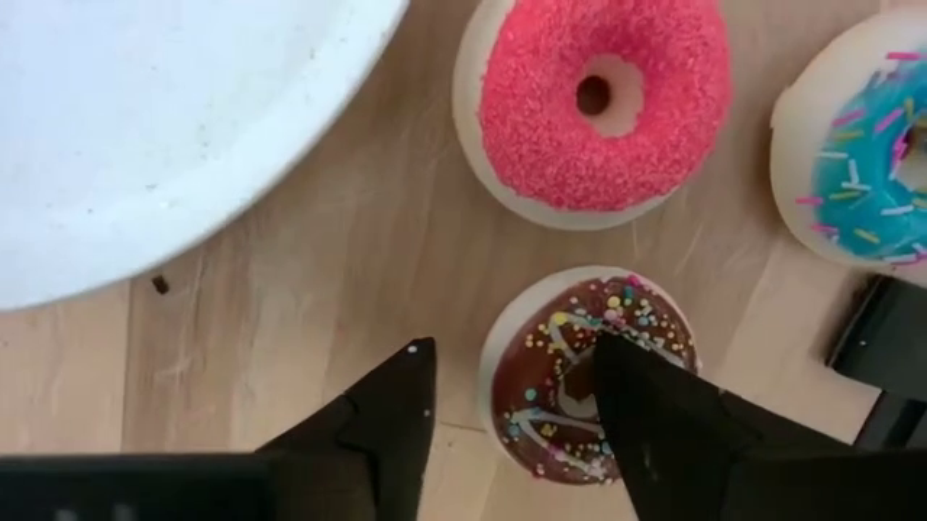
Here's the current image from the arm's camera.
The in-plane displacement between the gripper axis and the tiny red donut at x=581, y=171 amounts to 10 millimetres right and 43 millimetres up.
